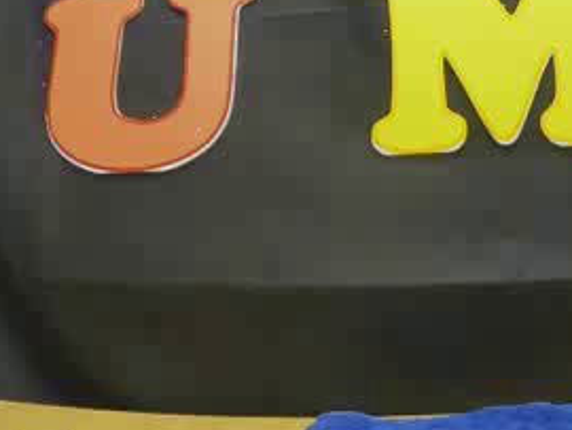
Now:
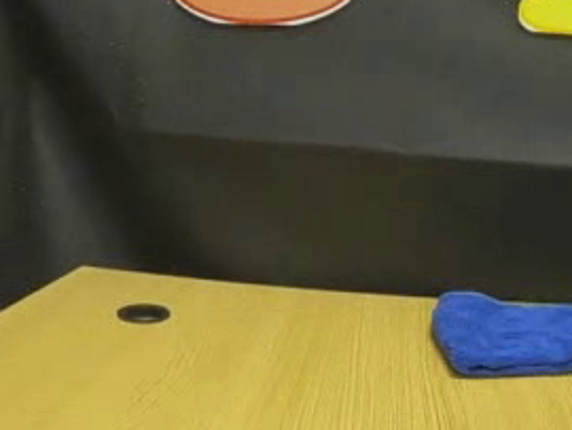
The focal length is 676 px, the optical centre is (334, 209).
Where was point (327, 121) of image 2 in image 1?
[200, 257]
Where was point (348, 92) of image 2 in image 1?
[217, 228]
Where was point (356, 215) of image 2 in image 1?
[236, 343]
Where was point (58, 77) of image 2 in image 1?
out of view
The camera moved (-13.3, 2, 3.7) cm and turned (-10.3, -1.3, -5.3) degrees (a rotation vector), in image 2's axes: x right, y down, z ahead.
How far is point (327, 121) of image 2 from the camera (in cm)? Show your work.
Same point in image 1: (200, 257)
Lens distortion: too large to triangulate
Depth: about 75.9 cm
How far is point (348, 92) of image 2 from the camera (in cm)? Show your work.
Same point in image 1: (217, 228)
Lens distortion: too large to triangulate
Depth: about 75.7 cm
